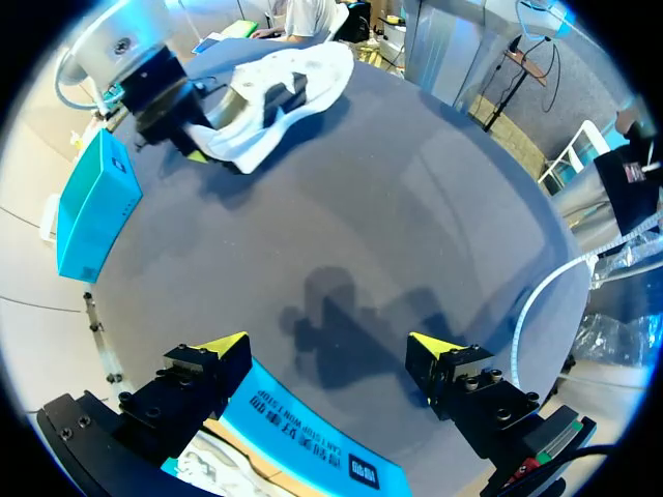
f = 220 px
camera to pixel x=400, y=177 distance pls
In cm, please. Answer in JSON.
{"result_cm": 33}
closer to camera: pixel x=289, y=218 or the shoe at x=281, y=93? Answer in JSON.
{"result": "shoe at x=281, y=93"}
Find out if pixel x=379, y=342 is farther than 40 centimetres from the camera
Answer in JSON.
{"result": false}
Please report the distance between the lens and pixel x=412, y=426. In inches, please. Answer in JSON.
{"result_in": 10}
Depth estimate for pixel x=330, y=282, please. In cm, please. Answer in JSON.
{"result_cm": 30}
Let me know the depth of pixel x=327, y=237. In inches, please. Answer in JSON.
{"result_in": 12}
